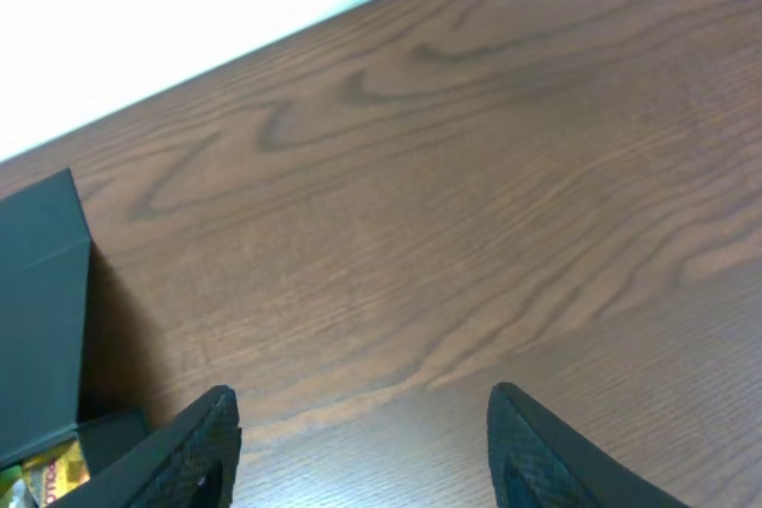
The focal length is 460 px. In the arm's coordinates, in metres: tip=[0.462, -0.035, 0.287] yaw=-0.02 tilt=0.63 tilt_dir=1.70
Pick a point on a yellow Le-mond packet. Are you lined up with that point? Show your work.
Yellow Le-mond packet: at (55, 470)
Where the gripper would land if lowered straight down: (397, 361)
Gap right in the picture ≈ -0.276 m
Gap up in the picture ≈ -0.090 m
Picture right, in the arm's axes = (cos(yaw), sin(yaw)) = (cos(-0.02), sin(-0.02)) = (1.000, -0.020)
Picture up, in the arm's axes = (-sin(yaw), cos(yaw)) = (0.020, 1.000)
Move = gap right × picture right + gap up × picture up = -0.276 × (1.000, -0.020) + (-0.090) × (0.020, 1.000) = (-0.278, -0.084) m
Goal = tip + move = (0.462, -0.035) + (-0.278, -0.084) = (0.184, -0.119) m
Distance to move = √((-0.278)² + (-0.084)²) = 0.290 m
Lined up (within 0.02 m)? 0.290 ≥ 0.02, so no
